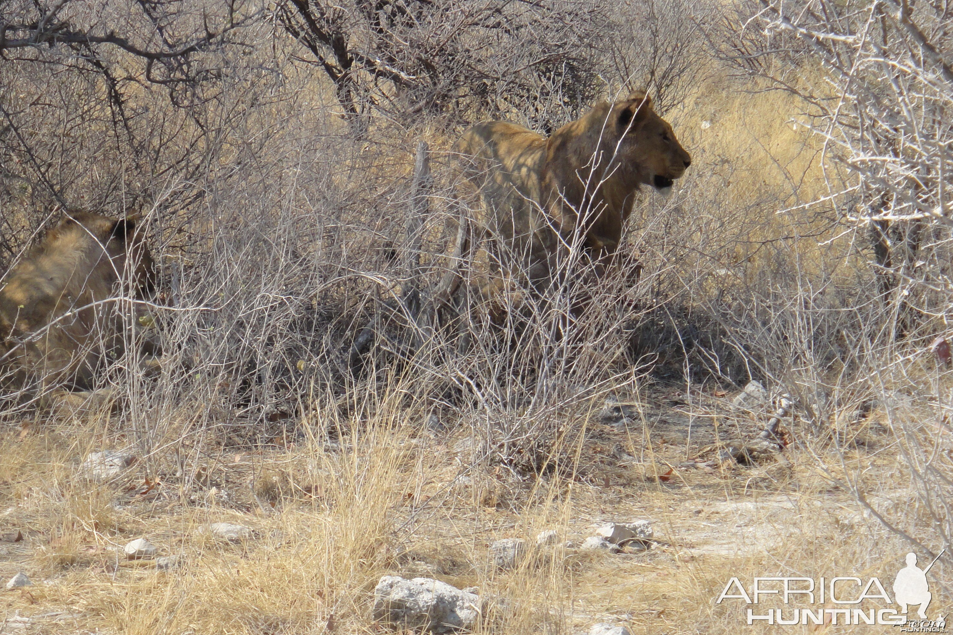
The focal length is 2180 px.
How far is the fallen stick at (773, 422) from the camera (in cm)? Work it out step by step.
Edge pixels: (788, 395), (764, 441)
Physical span ≈ 27.2 cm
Span in the image = √((788 - 764)² + (441 - 395)²) = 52 px
Depth = focal length × physical span / span in the image = 2180 × 27.2 / 52 = 1140.3 cm
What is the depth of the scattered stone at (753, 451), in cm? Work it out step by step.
Edge pixels: (727, 452), (780, 451)
Physical span ≈ 27.4 cm
Span in the image = √((780 - 727)² + (452 - 451)²) = 53 px
Depth = focal length × physical span / span in the image = 2180 × 27.4 / 53 = 1127.0 cm
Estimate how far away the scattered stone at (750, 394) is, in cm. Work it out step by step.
Edge pixels: (732, 400), (769, 399)
Physical span ≈ 20.5 cm
Span in the image = √((769 - 732)² + (400 - 399)²) = 37 px
Depth = focal length × physical span / span in the image = 2180 × 20.5 / 37 = 1207.8 cm
